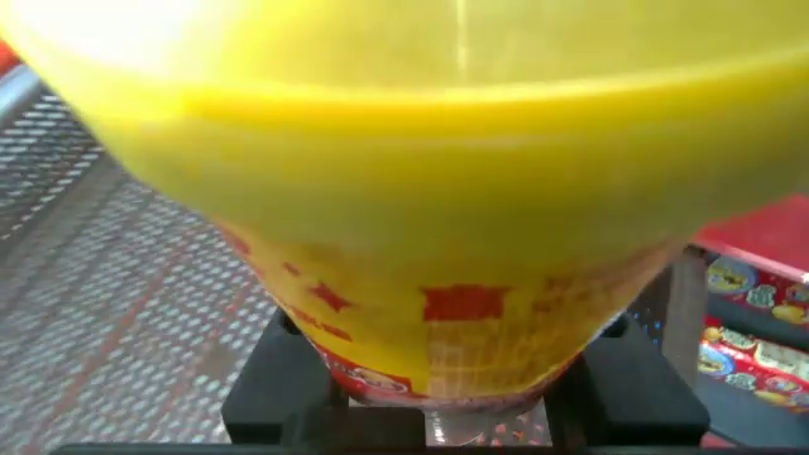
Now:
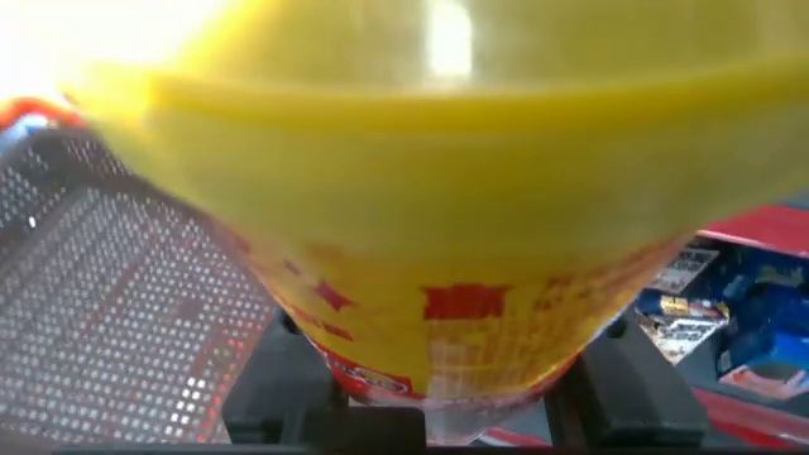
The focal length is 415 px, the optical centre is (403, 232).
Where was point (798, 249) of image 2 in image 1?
out of view
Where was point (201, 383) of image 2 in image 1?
out of view
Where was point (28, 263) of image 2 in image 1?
[39, 255]
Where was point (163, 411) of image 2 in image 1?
out of view
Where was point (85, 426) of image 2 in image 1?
out of view
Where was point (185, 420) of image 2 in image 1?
out of view
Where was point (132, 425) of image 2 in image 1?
out of view
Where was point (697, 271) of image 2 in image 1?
out of view
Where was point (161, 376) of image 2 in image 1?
out of view
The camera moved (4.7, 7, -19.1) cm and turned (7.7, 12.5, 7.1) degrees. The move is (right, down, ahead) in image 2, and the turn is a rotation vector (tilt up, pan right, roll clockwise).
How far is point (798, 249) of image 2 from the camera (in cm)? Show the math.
Match in image 1: out of view, so can't triangulate
Depth: about 37.2 cm
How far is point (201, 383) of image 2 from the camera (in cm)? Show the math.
Match in image 1: out of view, so can't triangulate
Depth: about 39.2 cm
